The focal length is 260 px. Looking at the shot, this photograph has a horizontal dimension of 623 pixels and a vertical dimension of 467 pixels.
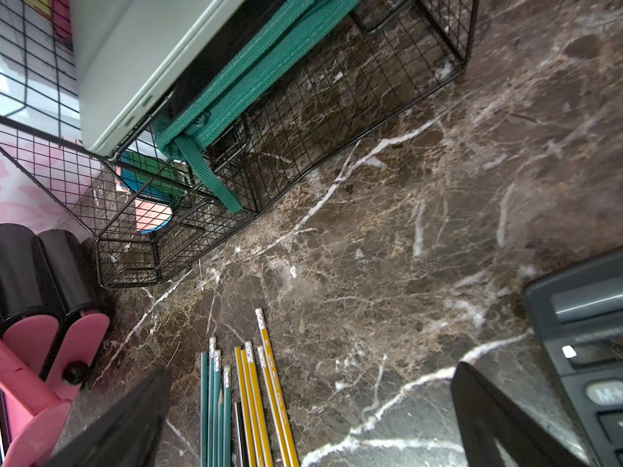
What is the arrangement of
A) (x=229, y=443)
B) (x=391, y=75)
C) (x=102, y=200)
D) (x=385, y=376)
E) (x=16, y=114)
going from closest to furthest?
(x=16, y=114) < (x=385, y=376) < (x=391, y=75) < (x=229, y=443) < (x=102, y=200)

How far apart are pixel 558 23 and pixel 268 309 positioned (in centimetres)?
30.9

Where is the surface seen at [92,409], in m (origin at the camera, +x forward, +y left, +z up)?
(0.387, 0.343, -0.257)

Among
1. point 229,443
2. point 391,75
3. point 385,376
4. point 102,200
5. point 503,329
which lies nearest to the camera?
point 503,329

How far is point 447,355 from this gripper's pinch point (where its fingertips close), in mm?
143

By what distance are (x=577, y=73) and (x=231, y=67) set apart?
226 mm

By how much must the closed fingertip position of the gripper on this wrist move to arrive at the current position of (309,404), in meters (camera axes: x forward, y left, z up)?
(0.141, 0.002, -0.093)

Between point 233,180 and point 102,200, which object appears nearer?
point 233,180

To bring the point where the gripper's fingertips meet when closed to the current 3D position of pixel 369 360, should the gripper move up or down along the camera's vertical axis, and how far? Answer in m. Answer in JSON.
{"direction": "down", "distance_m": 0.046}

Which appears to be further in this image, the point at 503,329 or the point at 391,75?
the point at 391,75

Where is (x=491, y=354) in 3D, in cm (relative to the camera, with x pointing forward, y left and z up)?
(18.4, -12.1, -7.6)

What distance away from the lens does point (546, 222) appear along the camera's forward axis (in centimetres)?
18.0

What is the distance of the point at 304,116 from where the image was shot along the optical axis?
275 mm

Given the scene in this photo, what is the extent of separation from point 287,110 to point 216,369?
0.28 metres

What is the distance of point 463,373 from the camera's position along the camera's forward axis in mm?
87

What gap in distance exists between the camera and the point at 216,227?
0.31 metres

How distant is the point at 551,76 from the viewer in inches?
7.44

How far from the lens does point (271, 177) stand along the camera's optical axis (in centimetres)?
28.5

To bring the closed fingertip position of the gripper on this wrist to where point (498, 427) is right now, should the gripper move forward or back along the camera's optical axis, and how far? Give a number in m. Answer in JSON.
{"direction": "back", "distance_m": 0.026}

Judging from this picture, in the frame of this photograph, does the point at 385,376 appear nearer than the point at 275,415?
Yes

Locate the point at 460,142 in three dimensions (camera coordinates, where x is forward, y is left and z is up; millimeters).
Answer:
(208, -113, 65)

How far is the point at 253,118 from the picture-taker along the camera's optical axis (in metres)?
0.31

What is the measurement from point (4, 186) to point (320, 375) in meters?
0.66

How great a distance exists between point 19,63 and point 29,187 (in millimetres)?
530

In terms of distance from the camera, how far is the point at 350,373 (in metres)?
0.22

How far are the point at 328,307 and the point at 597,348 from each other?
16.3 cm

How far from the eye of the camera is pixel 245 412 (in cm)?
25.8
